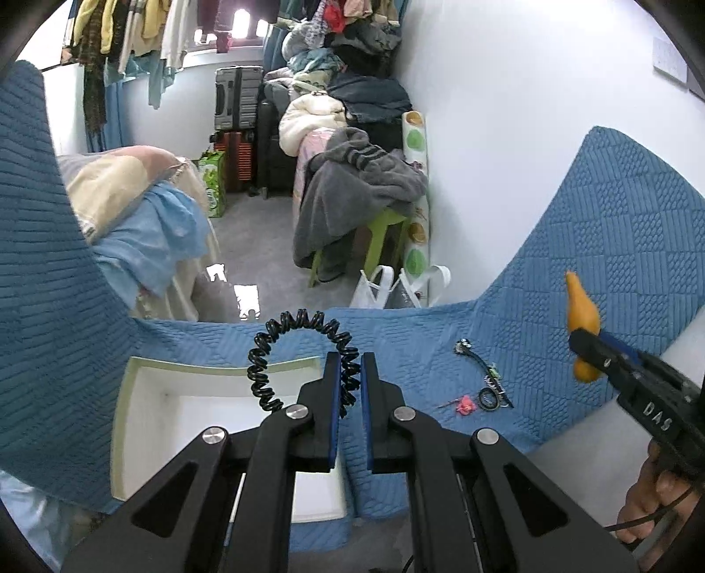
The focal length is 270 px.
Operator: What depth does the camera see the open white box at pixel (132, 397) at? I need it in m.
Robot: 0.230 metres.
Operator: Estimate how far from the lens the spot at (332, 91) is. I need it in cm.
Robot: 99.1 centimetres.
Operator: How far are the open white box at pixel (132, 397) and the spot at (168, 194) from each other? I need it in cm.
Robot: 49.7 centimetres.
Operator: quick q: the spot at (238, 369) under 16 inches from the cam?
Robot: Yep.
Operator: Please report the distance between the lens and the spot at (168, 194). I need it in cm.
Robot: 52.1 centimetres.
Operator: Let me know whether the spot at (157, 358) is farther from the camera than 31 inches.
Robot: Nope.
